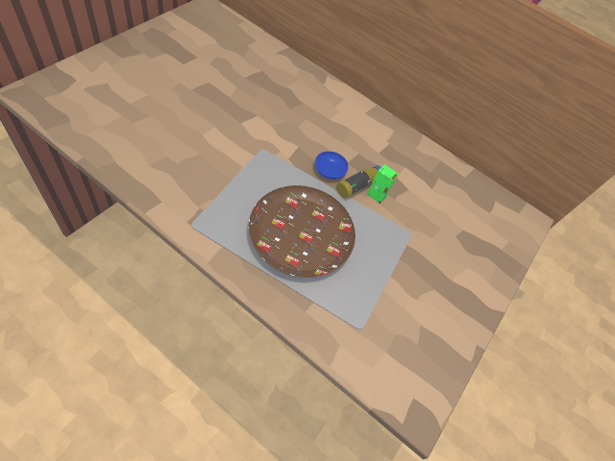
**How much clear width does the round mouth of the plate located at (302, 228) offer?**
24.6 centimetres.

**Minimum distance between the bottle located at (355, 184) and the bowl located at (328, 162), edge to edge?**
1.4 centimetres.

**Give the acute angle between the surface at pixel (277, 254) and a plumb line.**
89 deg.

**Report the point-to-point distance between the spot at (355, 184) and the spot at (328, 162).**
11.8 centimetres.

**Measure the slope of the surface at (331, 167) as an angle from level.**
0 deg.

